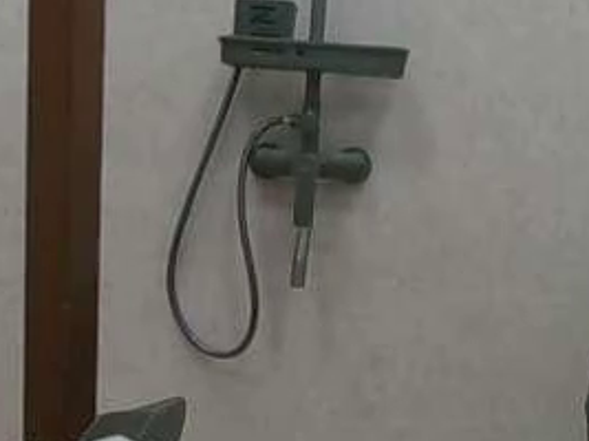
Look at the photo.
Operator: From where this photo was taken, how far away is point (1, 378)?
Robot: Around 1.5 m.
Operator: the depth at point (459, 439)?
Robot: Around 1.4 m.
Operator: need distance point (153, 51) to point (459, 439)
Robot: Around 0.8 m.
Operator: Could you estimate how far point (232, 415) is from the camera?
Robot: Around 1.4 m.
Operator: how far away is point (323, 420) from the camera in this shot
Robot: Around 1.4 m.
Operator: In this picture, how far from the camera is point (325, 241)?
Robot: Around 1.4 m.
Operator: What distance is point (153, 51) from the camera at?
Robot: Around 1.4 m.
